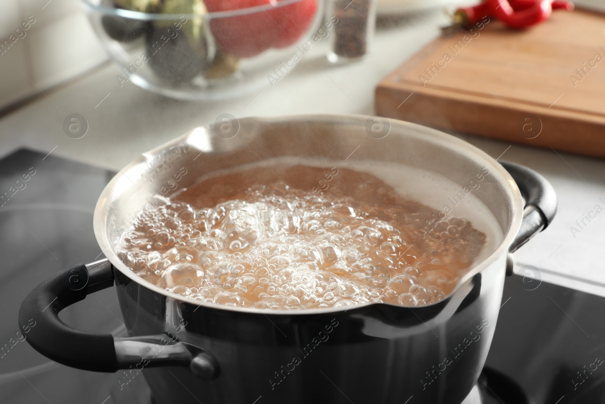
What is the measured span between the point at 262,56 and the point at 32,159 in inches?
12.8

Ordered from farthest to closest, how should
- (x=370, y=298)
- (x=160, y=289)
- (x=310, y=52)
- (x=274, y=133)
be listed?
(x=310, y=52) → (x=274, y=133) → (x=370, y=298) → (x=160, y=289)

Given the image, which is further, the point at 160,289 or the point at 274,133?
the point at 274,133

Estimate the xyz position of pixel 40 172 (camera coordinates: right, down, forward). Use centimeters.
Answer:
(-33, -4, 71)

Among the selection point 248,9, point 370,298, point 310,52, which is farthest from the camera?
point 310,52

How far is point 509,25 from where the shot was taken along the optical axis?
37.5 inches

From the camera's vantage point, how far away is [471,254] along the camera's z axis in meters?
0.44

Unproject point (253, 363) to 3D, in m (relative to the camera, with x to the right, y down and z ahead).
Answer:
(-0.03, 0.09, 0.31)

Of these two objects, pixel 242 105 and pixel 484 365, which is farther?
pixel 242 105

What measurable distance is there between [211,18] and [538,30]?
57 centimetres

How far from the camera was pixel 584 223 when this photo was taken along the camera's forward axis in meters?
0.62

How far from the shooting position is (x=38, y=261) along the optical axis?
59 cm

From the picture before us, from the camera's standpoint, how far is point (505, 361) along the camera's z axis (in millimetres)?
467

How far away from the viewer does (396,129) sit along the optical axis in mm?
483

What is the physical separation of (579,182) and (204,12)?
51cm

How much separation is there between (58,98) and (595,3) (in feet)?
3.02

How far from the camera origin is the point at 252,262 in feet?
1.42

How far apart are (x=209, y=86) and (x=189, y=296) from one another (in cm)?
43

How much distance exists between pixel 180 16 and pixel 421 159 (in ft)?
1.20

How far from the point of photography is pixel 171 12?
73cm

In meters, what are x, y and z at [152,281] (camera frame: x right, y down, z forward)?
(-0.11, 0.06, 0.41)

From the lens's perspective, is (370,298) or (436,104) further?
(436,104)

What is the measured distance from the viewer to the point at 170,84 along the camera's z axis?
0.76m
